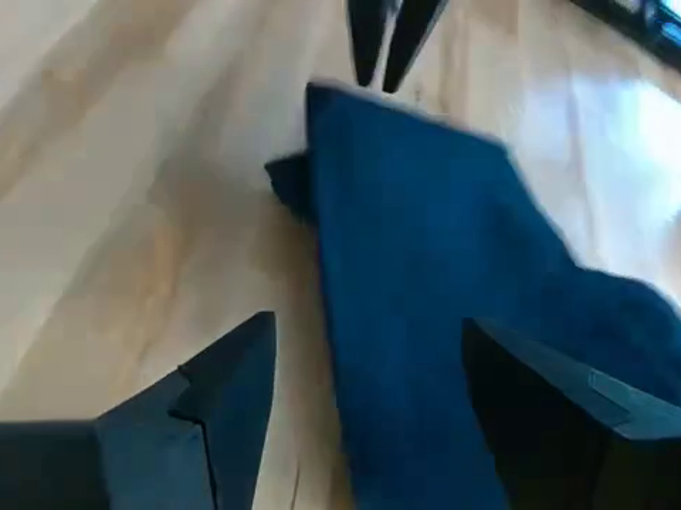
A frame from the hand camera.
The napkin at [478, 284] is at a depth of 19 centimetres.
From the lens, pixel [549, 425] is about 7 centimetres away.
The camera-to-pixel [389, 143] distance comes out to 20 centimetres.
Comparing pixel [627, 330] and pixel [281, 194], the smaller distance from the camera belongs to pixel [281, 194].
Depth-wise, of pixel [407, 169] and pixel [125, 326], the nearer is pixel [125, 326].
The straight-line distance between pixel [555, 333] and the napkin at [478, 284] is 4 centimetres.
